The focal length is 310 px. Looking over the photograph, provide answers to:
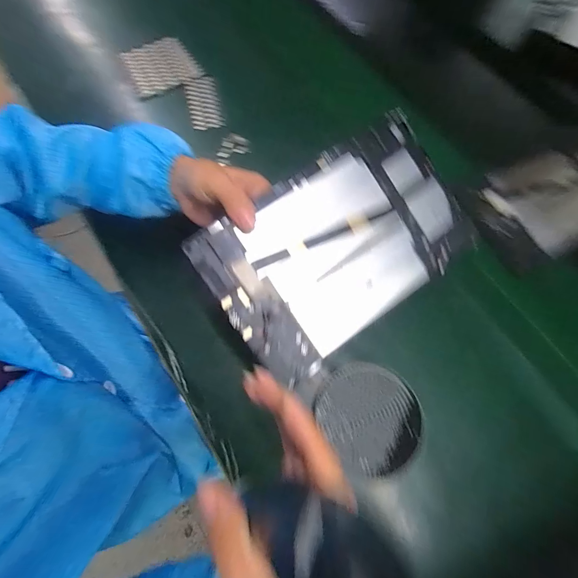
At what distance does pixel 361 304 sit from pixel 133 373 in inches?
10.54

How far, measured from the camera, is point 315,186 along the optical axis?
276 millimetres

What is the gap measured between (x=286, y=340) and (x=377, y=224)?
134 millimetres

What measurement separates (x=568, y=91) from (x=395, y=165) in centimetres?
48.7

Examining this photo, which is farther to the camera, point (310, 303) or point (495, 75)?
point (495, 75)

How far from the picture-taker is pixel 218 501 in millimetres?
157

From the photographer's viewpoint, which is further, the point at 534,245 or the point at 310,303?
the point at 534,245

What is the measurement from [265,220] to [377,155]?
0.398 ft

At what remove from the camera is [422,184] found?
0.966ft

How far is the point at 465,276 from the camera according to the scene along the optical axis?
15.19 inches

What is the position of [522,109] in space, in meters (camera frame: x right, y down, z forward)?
(0.395, -0.304, 0.523)

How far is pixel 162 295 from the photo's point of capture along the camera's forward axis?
376 mm

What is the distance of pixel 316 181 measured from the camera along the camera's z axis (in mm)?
277

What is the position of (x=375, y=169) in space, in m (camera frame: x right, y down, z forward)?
(0.080, -0.111, 0.286)

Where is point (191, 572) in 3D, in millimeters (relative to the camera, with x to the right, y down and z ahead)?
(-76, 220, 241)

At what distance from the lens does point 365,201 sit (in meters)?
0.282

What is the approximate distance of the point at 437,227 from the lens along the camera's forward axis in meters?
0.295

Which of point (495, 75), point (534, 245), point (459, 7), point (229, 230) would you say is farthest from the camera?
point (459, 7)

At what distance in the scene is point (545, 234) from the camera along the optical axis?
0.412m

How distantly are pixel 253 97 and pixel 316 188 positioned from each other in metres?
0.694

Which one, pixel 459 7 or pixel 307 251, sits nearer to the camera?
pixel 307 251

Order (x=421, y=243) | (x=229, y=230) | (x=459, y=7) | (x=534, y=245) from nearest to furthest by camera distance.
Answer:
(x=229, y=230)
(x=421, y=243)
(x=534, y=245)
(x=459, y=7)

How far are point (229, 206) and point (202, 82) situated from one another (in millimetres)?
355
